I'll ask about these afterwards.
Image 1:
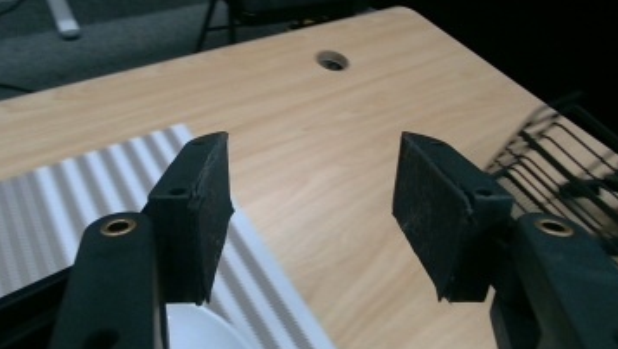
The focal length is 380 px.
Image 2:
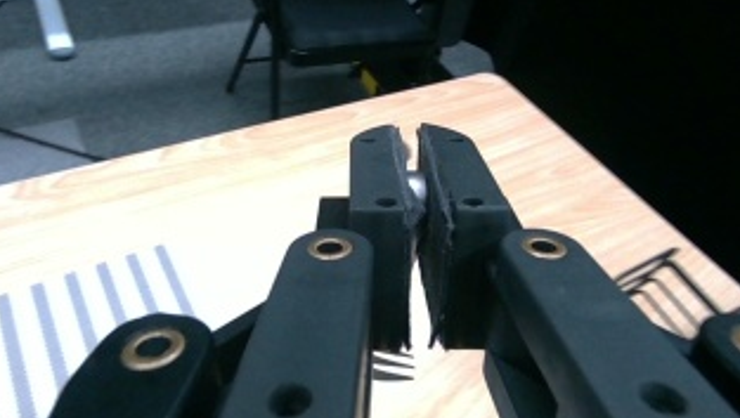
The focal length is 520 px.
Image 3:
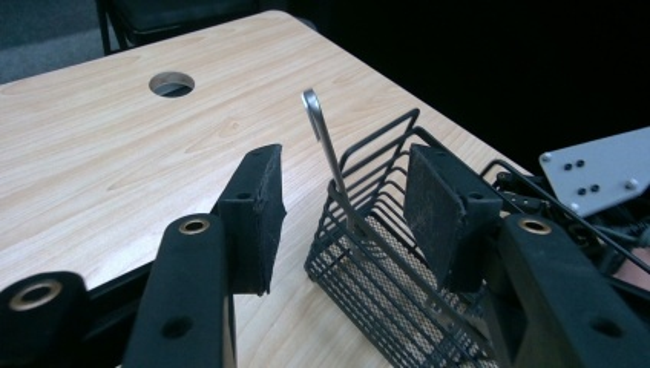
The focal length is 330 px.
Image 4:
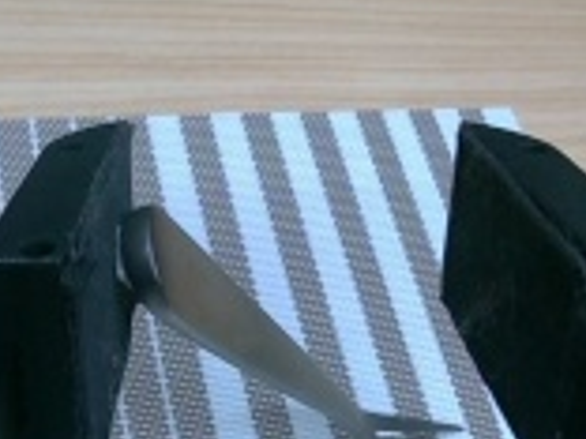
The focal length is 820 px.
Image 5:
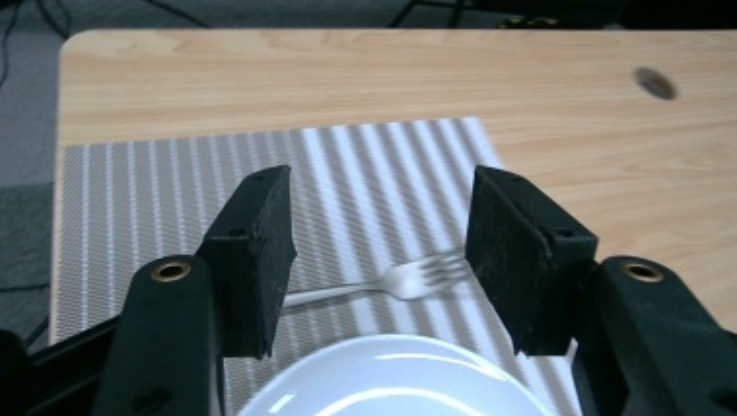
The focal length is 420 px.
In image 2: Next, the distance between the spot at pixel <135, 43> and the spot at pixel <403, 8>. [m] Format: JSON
{"result_m": 0.957}
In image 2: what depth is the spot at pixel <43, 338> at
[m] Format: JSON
{"result_m": 0.369}
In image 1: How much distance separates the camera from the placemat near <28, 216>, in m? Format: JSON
{"result_m": 0.317}
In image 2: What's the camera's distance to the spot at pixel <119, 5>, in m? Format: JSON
{"result_m": 1.823}
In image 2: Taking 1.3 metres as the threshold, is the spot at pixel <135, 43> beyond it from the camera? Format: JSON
{"result": true}
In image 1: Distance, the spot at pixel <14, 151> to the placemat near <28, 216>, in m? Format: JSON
{"result_m": 0.084}
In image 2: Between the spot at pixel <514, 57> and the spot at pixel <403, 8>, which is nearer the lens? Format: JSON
{"result": "spot at pixel <403, 8>"}
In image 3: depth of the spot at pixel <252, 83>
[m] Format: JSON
{"result_m": 0.418}
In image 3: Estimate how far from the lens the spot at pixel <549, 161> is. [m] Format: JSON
{"result_m": 0.237}
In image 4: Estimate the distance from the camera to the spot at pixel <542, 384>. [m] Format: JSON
{"result_m": 0.089}
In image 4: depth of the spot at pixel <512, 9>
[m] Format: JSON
{"result_m": 0.370}
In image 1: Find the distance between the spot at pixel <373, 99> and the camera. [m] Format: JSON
{"result_m": 0.511}
